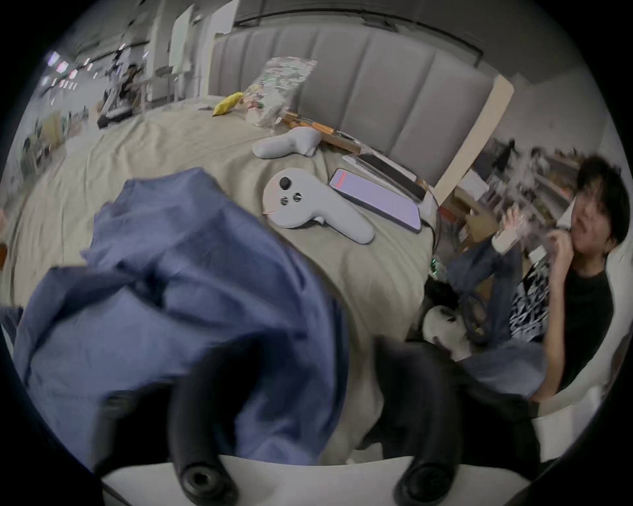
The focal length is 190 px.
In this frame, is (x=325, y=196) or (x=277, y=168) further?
(x=277, y=168)

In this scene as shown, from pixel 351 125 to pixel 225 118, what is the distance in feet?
1.15

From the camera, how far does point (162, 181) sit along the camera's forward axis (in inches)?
6.67

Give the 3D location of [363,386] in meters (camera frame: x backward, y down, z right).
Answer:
(-0.117, 0.102, 0.035)

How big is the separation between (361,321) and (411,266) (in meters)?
0.11

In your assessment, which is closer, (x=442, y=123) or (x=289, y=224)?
(x=289, y=224)

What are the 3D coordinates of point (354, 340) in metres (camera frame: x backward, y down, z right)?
(-0.139, 0.070, 0.030)

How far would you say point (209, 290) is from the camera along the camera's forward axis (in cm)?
11.8

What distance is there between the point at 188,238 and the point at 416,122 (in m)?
0.51

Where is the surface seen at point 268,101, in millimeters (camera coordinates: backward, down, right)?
(-317, -339, -107)

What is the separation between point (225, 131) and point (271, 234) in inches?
13.71

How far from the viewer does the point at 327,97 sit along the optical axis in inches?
16.15

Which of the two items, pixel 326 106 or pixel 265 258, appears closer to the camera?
pixel 265 258

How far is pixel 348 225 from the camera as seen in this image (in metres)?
0.20

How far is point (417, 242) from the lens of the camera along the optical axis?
25.0 cm

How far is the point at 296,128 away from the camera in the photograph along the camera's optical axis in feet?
0.94

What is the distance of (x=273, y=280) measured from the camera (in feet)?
0.43

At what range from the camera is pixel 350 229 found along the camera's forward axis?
0.20 meters

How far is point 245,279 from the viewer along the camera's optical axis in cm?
12.8

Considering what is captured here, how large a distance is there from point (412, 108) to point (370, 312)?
472 millimetres

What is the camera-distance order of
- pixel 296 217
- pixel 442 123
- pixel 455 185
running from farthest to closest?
1. pixel 455 185
2. pixel 442 123
3. pixel 296 217

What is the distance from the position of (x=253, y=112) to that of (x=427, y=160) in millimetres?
445

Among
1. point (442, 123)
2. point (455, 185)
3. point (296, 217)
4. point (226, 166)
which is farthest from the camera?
point (455, 185)
